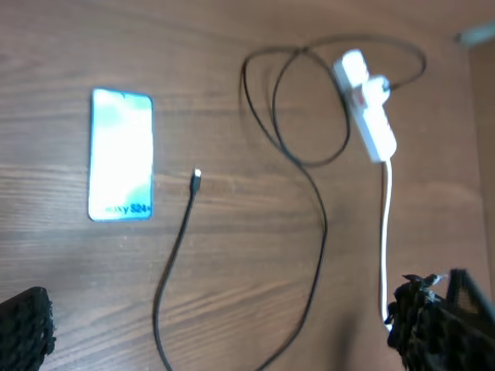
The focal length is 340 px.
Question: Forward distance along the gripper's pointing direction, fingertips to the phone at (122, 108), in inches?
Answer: 13.4 inches.

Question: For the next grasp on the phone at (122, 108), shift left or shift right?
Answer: Left.

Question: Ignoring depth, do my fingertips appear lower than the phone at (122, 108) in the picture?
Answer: Yes.

